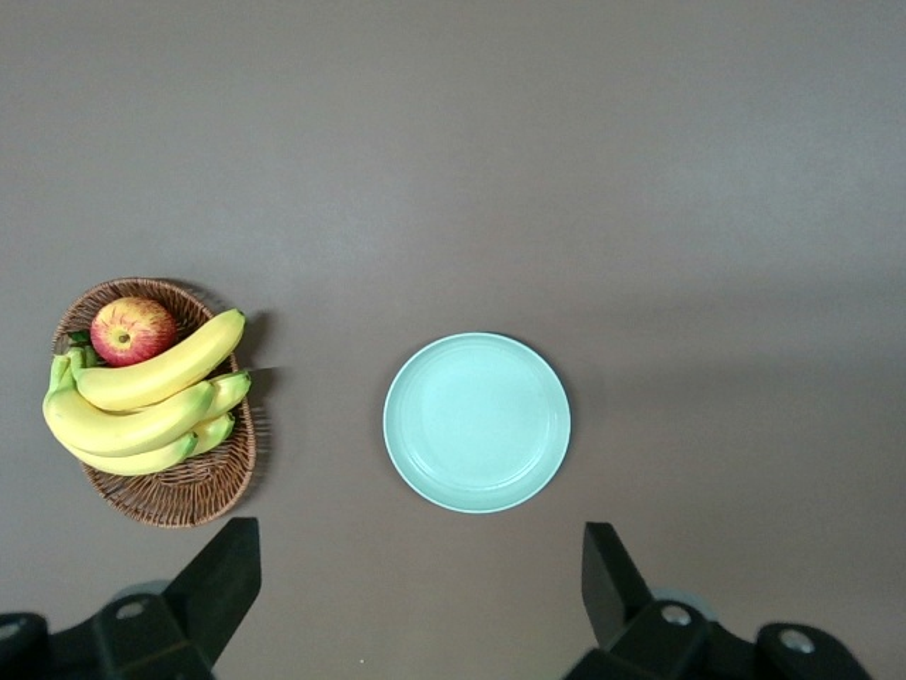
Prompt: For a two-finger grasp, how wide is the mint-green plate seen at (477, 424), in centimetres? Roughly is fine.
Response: 20 cm.

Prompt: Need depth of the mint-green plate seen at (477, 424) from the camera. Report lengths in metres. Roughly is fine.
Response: 0.60 m.

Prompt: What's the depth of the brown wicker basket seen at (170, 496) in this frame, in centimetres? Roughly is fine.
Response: 62 cm.

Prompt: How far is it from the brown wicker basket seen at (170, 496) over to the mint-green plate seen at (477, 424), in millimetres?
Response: 362 mm.

